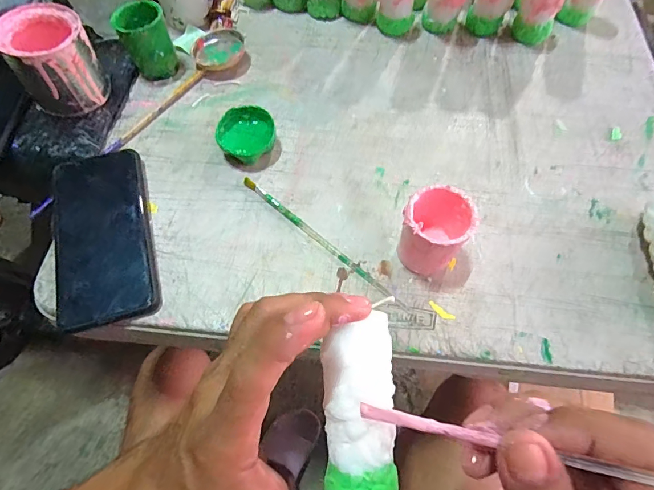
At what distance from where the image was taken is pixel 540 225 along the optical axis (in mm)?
367

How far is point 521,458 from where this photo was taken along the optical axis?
0.156 metres

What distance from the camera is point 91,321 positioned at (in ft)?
1.034

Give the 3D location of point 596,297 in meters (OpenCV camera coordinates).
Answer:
(0.222, 0.043, 0.338)

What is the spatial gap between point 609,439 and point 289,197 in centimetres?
28.8

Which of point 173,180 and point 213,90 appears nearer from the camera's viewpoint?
point 173,180

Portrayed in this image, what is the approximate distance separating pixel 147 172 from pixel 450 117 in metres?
0.307

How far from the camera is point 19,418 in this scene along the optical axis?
992 millimetres

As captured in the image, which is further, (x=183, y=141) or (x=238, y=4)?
(x=238, y=4)

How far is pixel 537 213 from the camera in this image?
37.4 centimetres

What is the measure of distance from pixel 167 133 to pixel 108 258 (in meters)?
0.146

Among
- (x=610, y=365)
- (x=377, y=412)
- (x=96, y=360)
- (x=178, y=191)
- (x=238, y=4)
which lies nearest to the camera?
(x=377, y=412)

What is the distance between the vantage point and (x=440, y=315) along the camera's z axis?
13.02 inches

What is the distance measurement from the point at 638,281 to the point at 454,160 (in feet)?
0.613

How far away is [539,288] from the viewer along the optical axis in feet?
1.119

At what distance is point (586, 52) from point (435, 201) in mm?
333

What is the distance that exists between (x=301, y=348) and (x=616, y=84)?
489 millimetres

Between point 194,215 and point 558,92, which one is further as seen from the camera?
point 558,92

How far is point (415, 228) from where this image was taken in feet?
0.953

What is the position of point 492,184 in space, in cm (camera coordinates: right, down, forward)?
(15.6, -5.7, 38.9)

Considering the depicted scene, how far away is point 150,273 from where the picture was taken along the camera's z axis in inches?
13.13

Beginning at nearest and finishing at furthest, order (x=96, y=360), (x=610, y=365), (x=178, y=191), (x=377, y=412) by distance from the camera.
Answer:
(x=377, y=412), (x=610, y=365), (x=178, y=191), (x=96, y=360)

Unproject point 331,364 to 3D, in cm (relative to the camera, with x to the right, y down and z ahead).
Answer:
(0.2, 6.4, 22.0)
